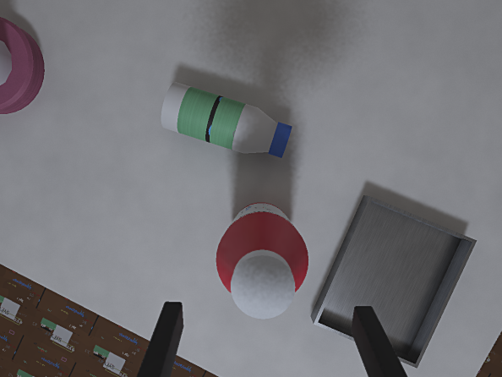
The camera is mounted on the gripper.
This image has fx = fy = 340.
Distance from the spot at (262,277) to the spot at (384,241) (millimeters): 213
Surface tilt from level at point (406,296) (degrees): 0
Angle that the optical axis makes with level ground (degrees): 88
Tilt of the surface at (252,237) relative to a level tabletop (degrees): 66
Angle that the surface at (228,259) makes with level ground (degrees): 66
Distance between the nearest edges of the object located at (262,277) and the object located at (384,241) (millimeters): 48
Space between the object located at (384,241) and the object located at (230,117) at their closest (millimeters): 87
